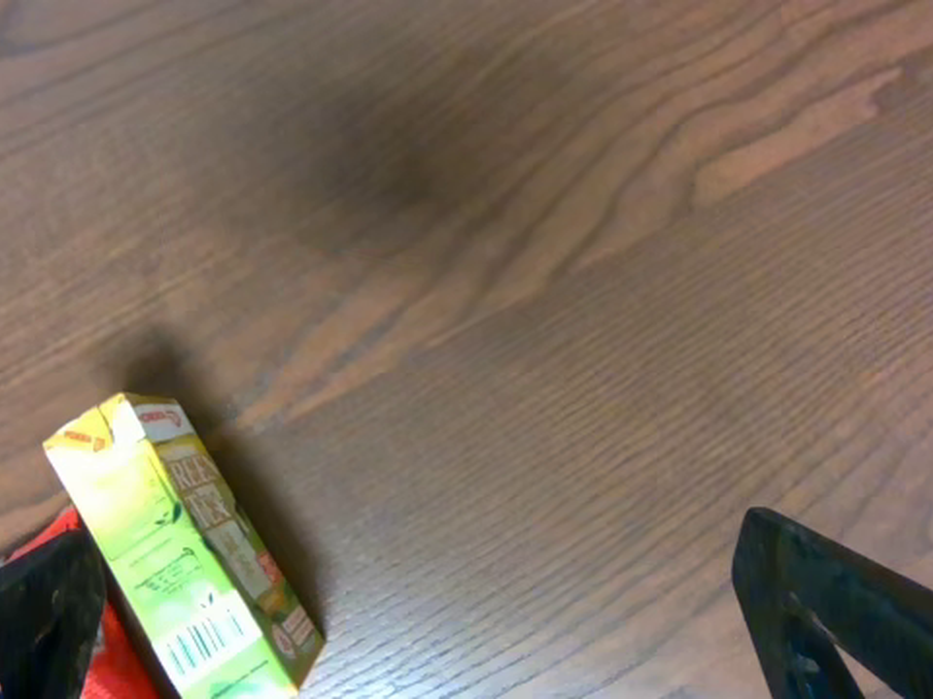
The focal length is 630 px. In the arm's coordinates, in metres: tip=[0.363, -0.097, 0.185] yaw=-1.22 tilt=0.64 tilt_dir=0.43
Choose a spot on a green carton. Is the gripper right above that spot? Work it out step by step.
Green carton: at (185, 554)
Going straight down, the gripper lands at: (429, 512)
Offset right in the picture ≈ -0.089 m
Offset up in the picture ≈ -0.013 m
Picture right, in the arm's axes = (cos(yaw), sin(yaw)) = (cos(-1.22), sin(-1.22)) = (0.344, -0.939)
Picture up, in the arm's axes = (-sin(yaw), cos(yaw)) = (0.939, 0.344)
Move = offset right * picture right + offset up * picture up = -0.089 * (0.344, -0.939) + (-0.013) * (0.939, 0.344) = (-0.043, 0.079) m
New position = tip + move = (0.363, -0.097) + (-0.043, 0.079) = (0.320, -0.018) m
Length of the move = sqrt((-0.043)^2 + 0.079^2) = 0.090 m
Lined up (within 0.02 m)? 0.090 >= 0.02, so no
